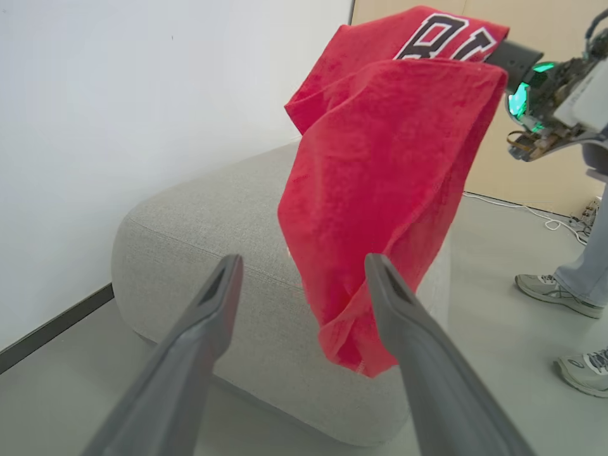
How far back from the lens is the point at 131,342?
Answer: roughly 682 millimetres
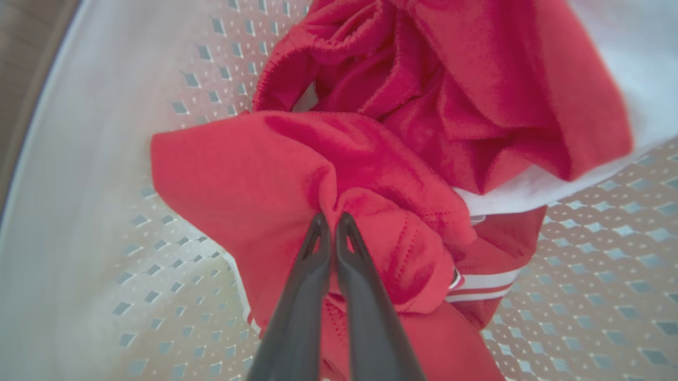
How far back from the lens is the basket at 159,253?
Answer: roughly 134 millimetres
